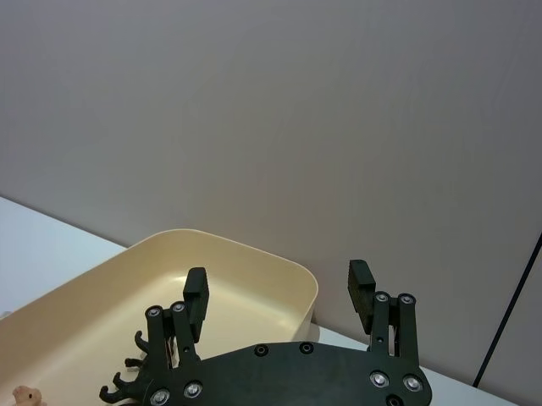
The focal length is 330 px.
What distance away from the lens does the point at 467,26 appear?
10.81 inches

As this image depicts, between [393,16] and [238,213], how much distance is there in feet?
0.920

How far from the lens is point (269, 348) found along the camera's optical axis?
11.8cm

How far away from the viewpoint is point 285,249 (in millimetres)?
432

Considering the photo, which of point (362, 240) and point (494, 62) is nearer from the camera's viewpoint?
point (494, 62)

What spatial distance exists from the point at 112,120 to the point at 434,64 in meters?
0.421

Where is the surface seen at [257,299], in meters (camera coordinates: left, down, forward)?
(0.020, 0.133, 0.455)

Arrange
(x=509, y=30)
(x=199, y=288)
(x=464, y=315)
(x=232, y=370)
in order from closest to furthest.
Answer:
(x=232, y=370)
(x=199, y=288)
(x=509, y=30)
(x=464, y=315)

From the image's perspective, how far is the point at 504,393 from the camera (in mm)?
369

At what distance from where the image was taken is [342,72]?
328mm

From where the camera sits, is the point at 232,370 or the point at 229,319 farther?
the point at 229,319

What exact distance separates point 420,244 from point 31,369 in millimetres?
429

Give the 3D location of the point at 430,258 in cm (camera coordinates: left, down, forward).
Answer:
(-17.0, 6.0, 35.6)

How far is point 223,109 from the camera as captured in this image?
39.8 centimetres

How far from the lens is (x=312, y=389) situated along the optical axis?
0.104m

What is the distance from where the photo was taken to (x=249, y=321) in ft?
1.419

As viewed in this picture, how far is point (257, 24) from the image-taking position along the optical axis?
1.133ft

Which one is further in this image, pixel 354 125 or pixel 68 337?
pixel 68 337

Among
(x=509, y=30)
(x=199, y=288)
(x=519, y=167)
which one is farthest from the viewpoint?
(x=519, y=167)

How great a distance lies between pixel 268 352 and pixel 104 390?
0.306m

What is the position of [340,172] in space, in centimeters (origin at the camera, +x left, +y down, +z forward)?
(-7.5, -3.3, 36.6)

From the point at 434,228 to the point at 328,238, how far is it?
0.385 ft

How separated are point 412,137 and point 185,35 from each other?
0.277 metres
